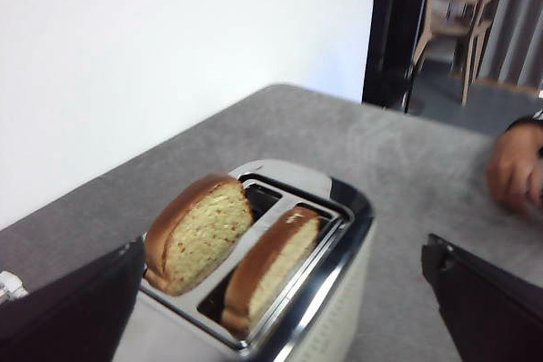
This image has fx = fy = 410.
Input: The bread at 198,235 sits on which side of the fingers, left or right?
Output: I'm going with left.
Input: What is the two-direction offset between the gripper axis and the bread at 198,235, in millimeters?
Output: You'd move 69mm left and 93mm down.
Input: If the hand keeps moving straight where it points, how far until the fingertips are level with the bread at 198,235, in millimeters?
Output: Estimated 170mm.
